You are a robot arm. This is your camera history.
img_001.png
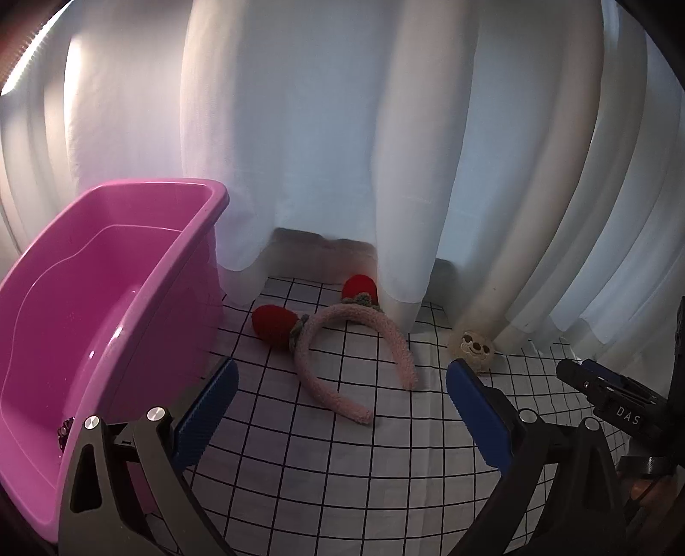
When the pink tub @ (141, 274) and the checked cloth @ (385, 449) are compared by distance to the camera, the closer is the checked cloth.
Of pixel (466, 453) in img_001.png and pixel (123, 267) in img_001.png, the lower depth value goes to pixel (466, 453) in img_001.png.
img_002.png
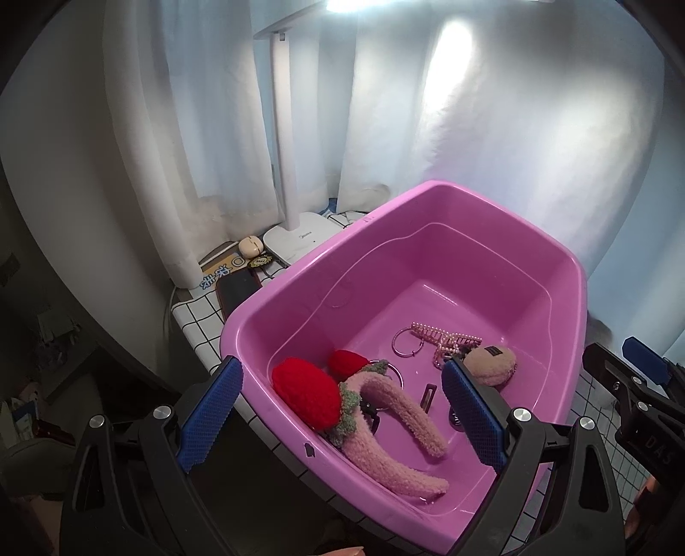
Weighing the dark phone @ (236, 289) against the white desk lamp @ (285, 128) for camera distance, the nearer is the white desk lamp.
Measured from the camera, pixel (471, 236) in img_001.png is 33.1 centimetres away.
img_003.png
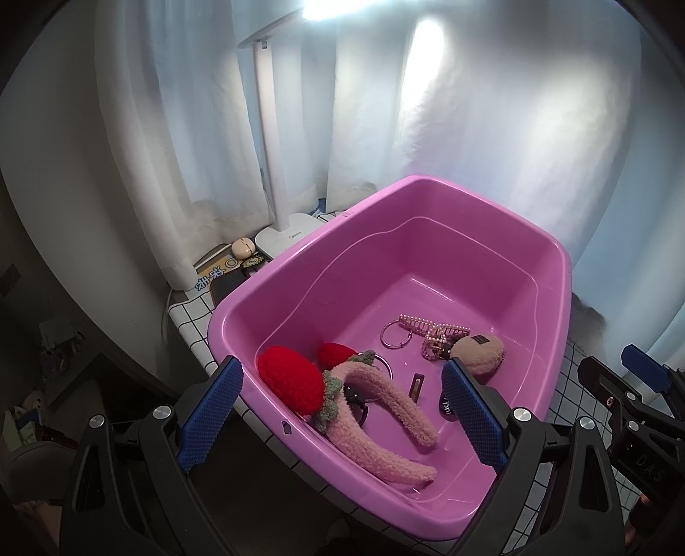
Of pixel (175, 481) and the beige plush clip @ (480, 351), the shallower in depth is pixel (175, 481).
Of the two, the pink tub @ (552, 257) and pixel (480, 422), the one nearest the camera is pixel (480, 422).
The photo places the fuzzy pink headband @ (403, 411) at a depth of 29.1 centimetres.
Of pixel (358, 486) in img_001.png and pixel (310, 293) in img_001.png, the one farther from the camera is pixel (310, 293) in img_001.png.
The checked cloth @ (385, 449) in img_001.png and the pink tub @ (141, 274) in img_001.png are 41.7 centimetres apart.
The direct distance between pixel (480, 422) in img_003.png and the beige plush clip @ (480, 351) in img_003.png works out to 24.6 centimetres.
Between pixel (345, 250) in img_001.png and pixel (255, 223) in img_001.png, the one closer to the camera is pixel (255, 223) in img_001.png.
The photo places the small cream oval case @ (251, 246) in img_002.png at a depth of 47.8 centimetres.
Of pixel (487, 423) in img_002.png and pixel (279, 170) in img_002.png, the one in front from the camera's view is pixel (487, 423) in img_002.png.
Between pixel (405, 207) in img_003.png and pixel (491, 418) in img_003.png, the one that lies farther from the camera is pixel (405, 207) in img_003.png.
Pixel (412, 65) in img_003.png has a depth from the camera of 22.8 centimetres.
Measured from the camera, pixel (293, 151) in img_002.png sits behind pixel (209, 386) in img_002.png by 32.8 centimetres.
